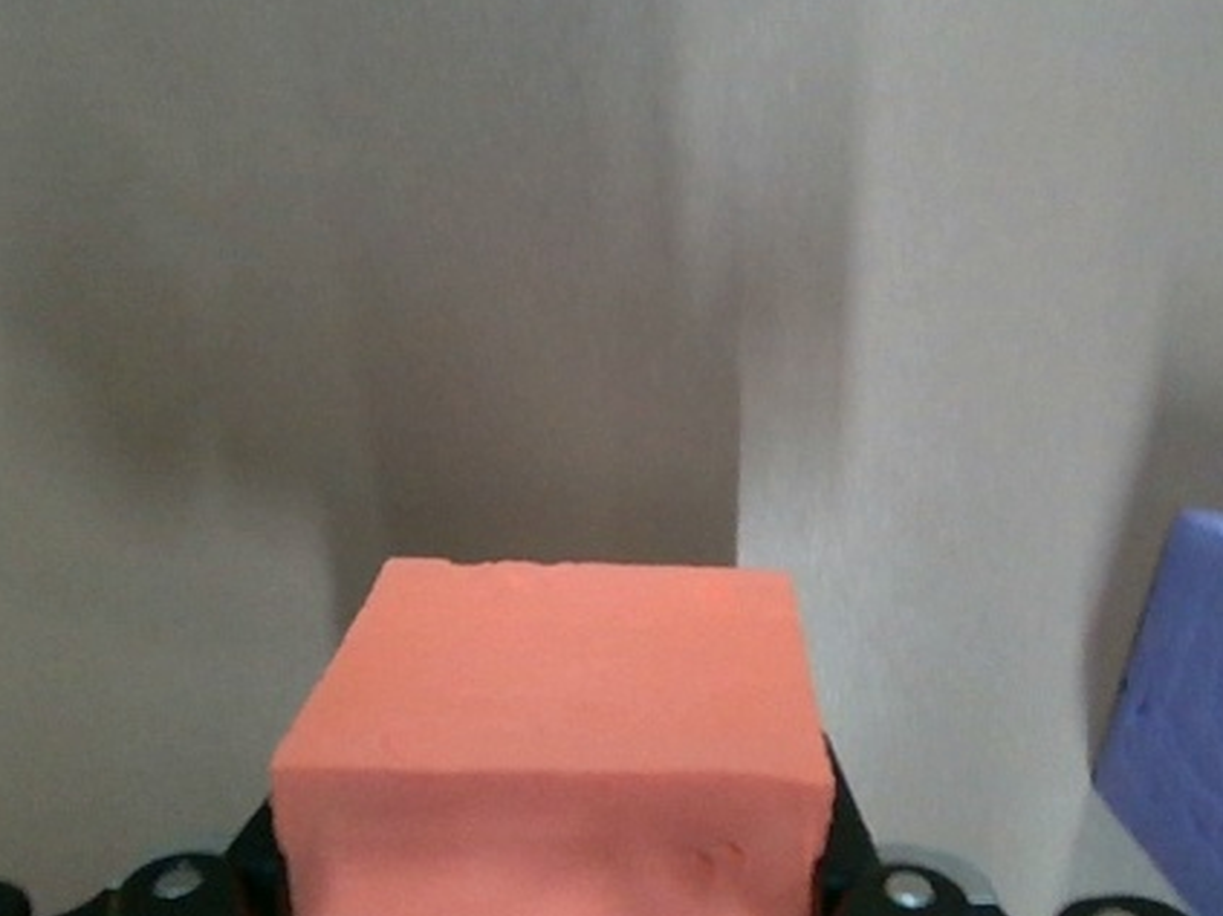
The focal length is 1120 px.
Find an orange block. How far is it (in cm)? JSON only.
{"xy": [556, 787], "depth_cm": 11.8}
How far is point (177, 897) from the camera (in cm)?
11.1
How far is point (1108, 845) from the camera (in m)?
0.220
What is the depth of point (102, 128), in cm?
18.4
